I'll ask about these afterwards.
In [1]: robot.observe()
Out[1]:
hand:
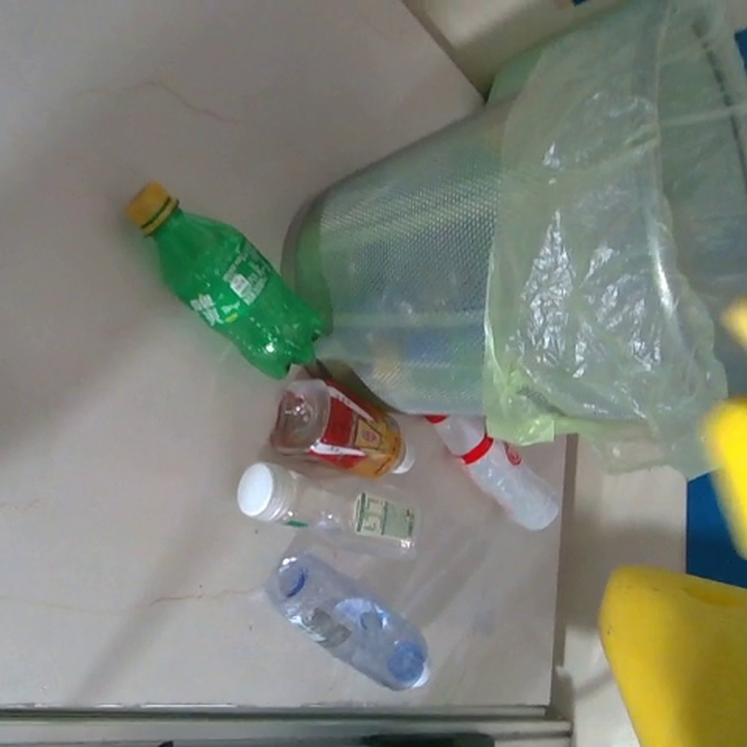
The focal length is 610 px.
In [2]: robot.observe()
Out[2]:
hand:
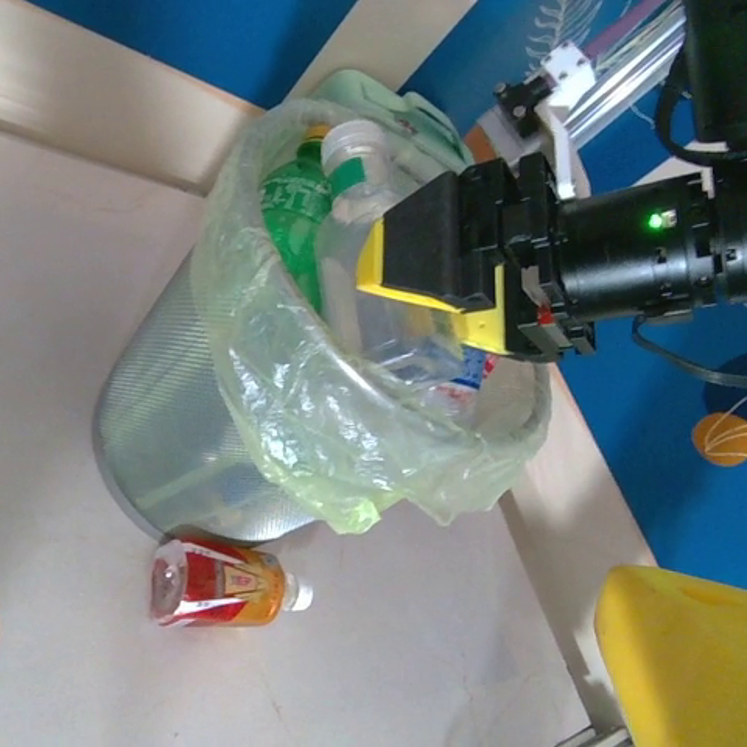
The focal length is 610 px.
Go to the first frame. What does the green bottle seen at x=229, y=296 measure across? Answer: 0.06 m
